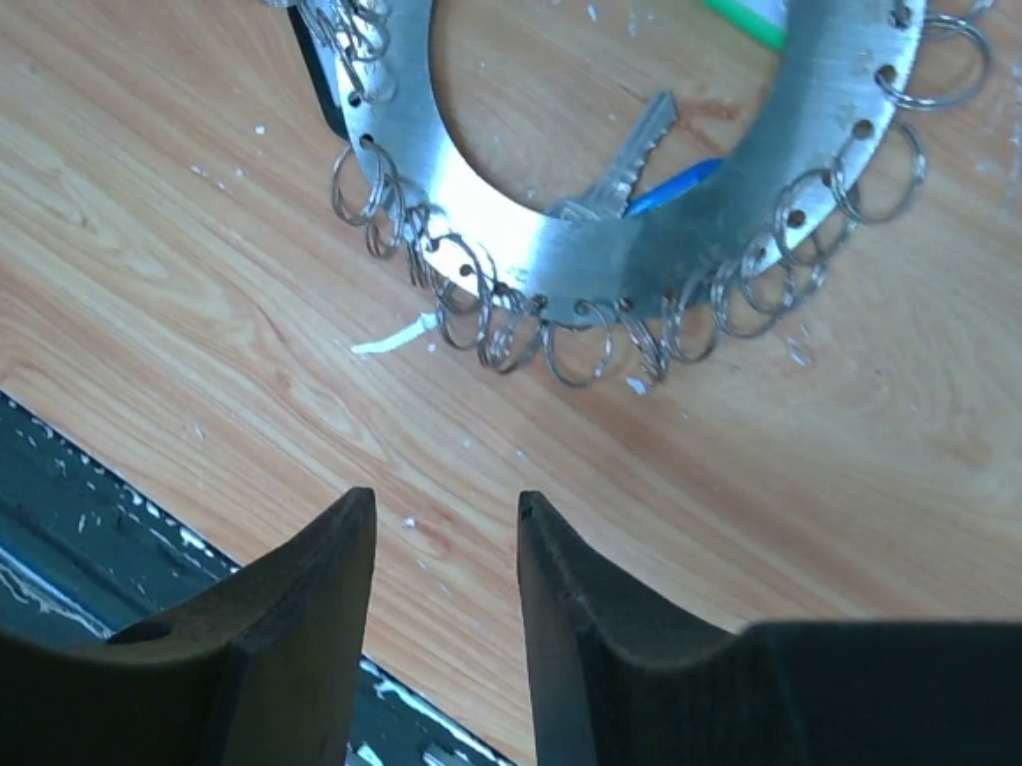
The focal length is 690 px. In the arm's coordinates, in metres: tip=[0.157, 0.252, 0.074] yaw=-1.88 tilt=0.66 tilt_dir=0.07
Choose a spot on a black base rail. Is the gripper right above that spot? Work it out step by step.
Black base rail: pixel (76, 530)
Spot straight below the gripper: (509, 430)
Error right in the picture ≈ -0.175 m
Error up in the picture ≈ -0.057 m
Picture right, in the arm's axes = (cos(yaw), sin(yaw)) = (cos(-1.88), sin(-1.88)) = (-0.304, -0.953)
Picture up, in the arm's axes = (-sin(yaw), cos(yaw)) = (0.953, -0.304)
Move = error right · picture right + error up · picture up = -0.175 · (-0.304, -0.953) + (-0.057) · (0.953, -0.304) = (-0.001, 0.184) m
New position = tip + move = (0.157, 0.252) + (-0.001, 0.184) = (0.156, 0.436) m
Distance to move = √((-0.001)² + 0.184²) = 0.184 m
Lined up (within 0.02 m)? 0.184 ≥ 0.02, so no
